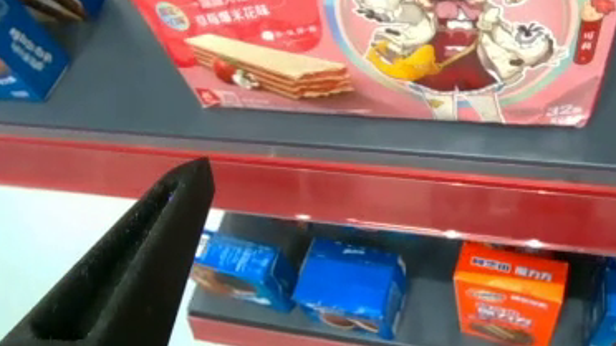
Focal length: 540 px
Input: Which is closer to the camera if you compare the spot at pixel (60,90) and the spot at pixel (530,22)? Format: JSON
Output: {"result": "spot at pixel (530,22)"}
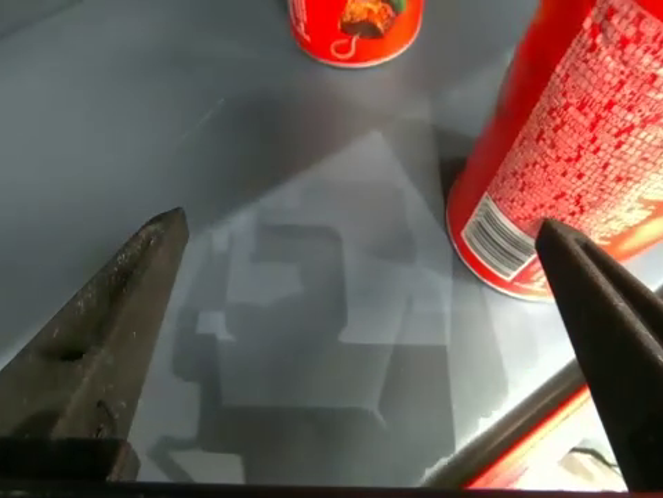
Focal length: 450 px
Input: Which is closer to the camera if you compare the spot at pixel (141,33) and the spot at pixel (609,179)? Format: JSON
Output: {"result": "spot at pixel (609,179)"}
